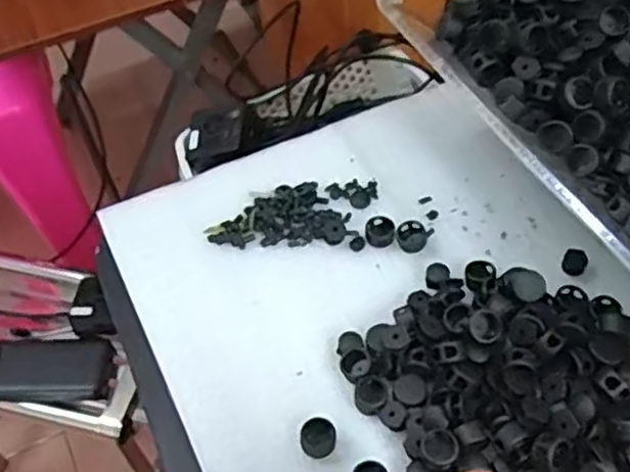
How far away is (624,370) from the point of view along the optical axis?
1.136 feet

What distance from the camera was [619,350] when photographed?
0.350 m

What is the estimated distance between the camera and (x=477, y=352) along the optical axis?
35.1 centimetres

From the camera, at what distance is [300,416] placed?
35.6 centimetres

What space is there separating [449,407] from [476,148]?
0.614 ft

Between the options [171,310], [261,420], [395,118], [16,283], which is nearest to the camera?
[261,420]

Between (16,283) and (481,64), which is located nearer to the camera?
(481,64)

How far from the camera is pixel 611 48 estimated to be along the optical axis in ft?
1.205

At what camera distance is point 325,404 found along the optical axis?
1.172 feet

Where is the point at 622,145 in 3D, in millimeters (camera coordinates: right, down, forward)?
(152, -45, 352)

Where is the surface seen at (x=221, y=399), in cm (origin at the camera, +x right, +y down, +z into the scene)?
(-4.7, 8.3, 36.4)

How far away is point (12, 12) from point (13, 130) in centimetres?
16.3

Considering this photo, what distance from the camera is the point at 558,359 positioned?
1.105 feet

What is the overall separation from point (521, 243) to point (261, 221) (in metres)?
0.153

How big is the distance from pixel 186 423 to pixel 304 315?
0.273 feet

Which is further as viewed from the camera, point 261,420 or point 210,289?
point 210,289

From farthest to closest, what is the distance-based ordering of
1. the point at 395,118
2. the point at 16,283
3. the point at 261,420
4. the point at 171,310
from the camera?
the point at 16,283, the point at 395,118, the point at 171,310, the point at 261,420

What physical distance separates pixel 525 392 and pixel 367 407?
75mm

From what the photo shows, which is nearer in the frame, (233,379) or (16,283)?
(233,379)

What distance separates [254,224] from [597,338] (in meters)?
0.200

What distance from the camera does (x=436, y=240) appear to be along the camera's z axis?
41.7 cm

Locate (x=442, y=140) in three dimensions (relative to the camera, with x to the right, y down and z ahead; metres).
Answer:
(0.083, -0.062, 0.465)

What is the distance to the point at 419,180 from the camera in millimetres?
444
